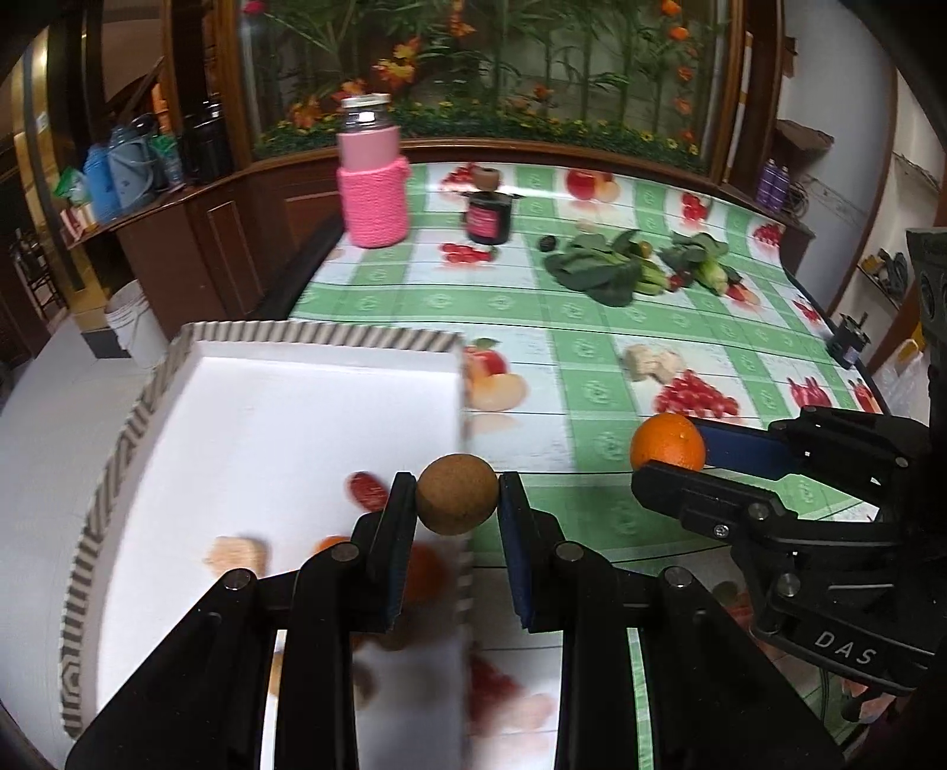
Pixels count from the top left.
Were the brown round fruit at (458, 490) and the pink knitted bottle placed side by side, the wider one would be the pink knitted bottle.
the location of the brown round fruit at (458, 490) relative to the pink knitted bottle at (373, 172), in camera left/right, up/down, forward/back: 9.0 centimetres right, 26.4 centimetres down and 23.0 centimetres back
